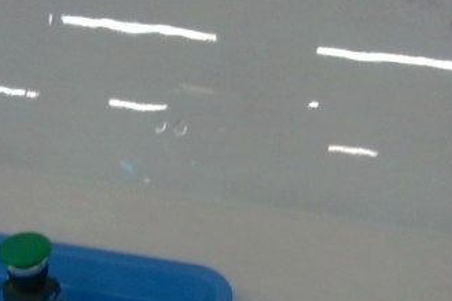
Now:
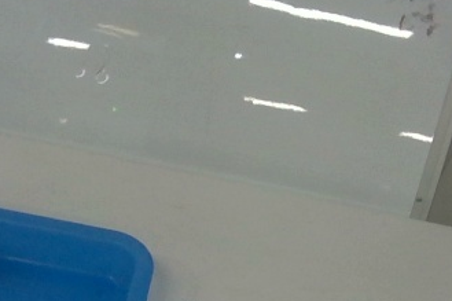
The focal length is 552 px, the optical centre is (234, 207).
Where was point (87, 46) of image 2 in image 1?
[166, 104]
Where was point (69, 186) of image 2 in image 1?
[154, 229]
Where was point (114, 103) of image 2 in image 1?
[192, 153]
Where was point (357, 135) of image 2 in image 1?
[425, 166]
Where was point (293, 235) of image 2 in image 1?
[366, 265]
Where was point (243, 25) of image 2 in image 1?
[310, 74]
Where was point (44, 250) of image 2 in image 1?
[134, 285]
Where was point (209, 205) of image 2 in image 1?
[283, 240]
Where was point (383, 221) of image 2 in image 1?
out of view
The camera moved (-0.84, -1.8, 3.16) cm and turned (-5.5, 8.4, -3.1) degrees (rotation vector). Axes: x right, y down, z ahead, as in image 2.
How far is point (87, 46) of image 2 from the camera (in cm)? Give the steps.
Match in image 1: (166, 104)
Lens distortion: small
Corrected for the turn = (166, 104) rotated by (5.5, -8.4, 3.1) degrees = (87, 38)
Shift in y = 38 - 46 = -8 px, too small to triangulate
Estimated depth ≈ 55.0 cm
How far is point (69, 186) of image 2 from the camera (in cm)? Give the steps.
Match in image 1: (154, 229)
Lens distortion: small
Corrected for the turn = (154, 229) rotated by (5.5, -8.4, 3.1) degrees = (69, 169)
Shift in y = 169 - 186 = -17 px
Pixels from centre = 169 - 207 = -38 px
Depth = (focal length × move down - pixels from centre × move ahead) / shift = (552 × (-1.8) - (-38) × 3.16) / (-17) = (-993.6 - (-120.08)) / (-17) = -873.52 / (-17) = 51.4 cm
